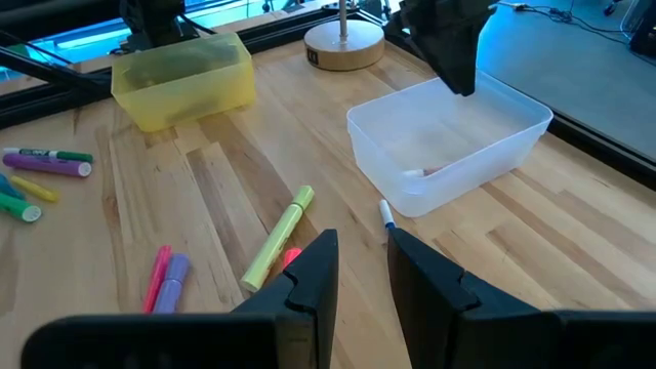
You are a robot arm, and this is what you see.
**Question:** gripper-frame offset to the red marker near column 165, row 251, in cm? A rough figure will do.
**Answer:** The fingertips will meet the red marker near column 165, row 251 after a gripper-frame move of 17 centimetres to the left, 12 centimetres down and 18 centimetres forward.

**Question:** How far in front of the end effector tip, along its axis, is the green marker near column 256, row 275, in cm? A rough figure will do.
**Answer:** Still 14 centimetres.

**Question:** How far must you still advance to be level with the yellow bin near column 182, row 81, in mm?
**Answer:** It's 359 millimetres.

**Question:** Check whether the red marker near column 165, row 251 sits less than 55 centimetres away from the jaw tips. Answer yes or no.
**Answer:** Yes.

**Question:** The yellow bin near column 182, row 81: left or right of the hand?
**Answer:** Easy: left.

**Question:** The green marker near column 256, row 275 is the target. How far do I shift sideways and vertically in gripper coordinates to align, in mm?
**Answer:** You'd move 79 millimetres to the left and 119 millimetres down.

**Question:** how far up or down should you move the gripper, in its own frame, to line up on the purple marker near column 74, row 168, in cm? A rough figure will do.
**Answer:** Go 7 centimetres down.

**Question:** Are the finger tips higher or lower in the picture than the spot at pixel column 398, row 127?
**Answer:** In the picture, the finger tips appear lower than the spot at pixel column 398, row 127.

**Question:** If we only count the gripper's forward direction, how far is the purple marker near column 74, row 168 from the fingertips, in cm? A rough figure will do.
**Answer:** Around 29 centimetres forward.

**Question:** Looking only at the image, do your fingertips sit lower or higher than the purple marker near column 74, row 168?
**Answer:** In the image, the fingertips appear lower than the purple marker near column 74, row 168.

